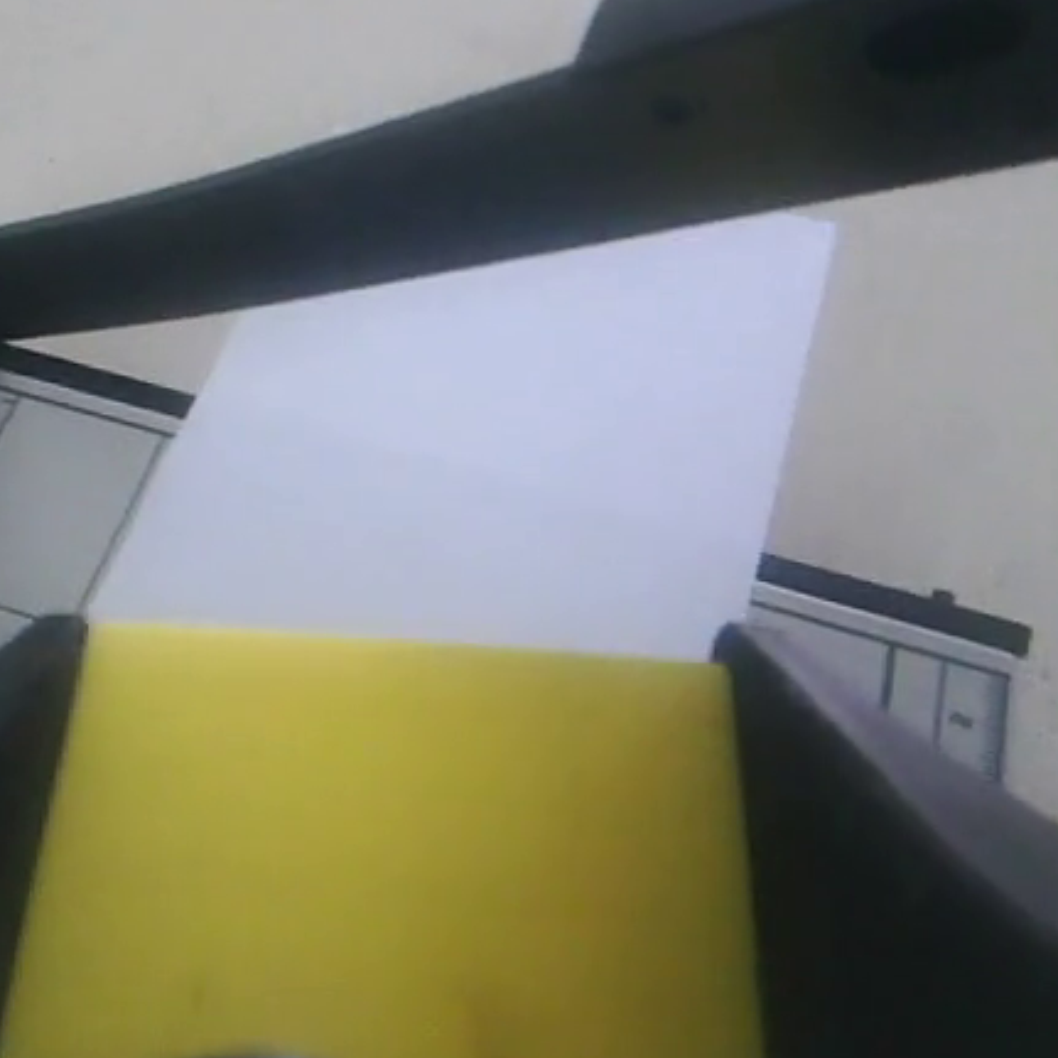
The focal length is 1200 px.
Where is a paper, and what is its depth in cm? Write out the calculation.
Pixel: (516, 450)
Edges: (199, 400), (787, 441)
Size in the image = sqrt((787 - 199)^2 + (441 - 400)^2) = 589 px
Actual size: about 11.5 cm
Depth = focal length * actual size / size in the image = 1200 * 11.5 / 589 = 23.4 cm
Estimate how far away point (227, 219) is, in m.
0.176
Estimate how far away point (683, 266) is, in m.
0.258
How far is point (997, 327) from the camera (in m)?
0.271
